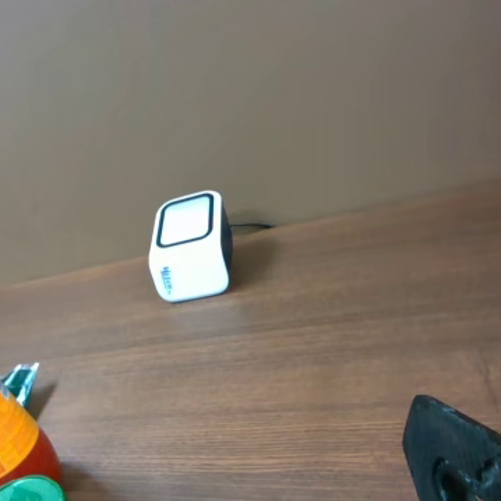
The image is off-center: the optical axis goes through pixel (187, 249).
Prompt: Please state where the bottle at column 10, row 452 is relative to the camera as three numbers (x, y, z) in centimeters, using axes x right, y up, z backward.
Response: (-12.1, -14.0, -30.9)

